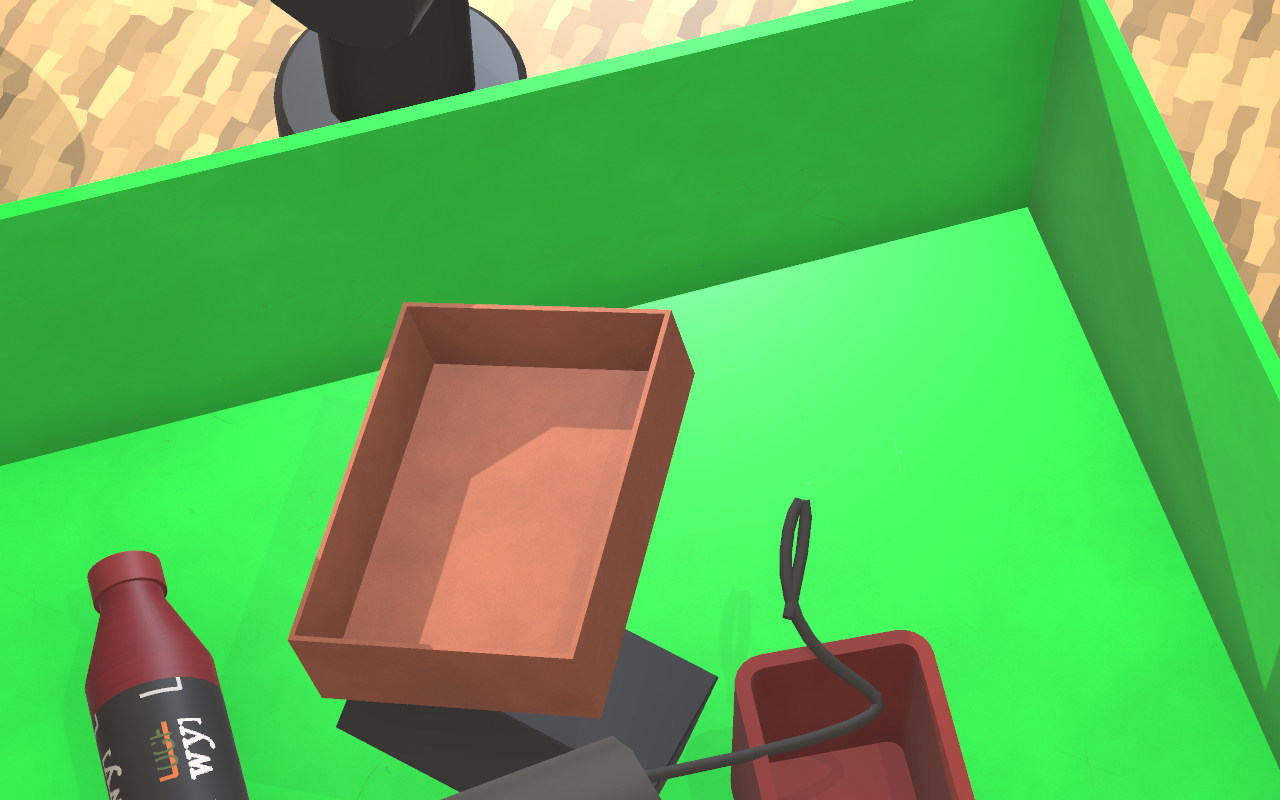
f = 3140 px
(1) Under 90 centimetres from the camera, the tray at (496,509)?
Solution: No
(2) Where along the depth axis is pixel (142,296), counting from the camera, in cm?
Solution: 125
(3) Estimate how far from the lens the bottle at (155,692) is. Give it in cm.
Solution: 121
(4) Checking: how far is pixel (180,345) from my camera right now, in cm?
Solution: 129
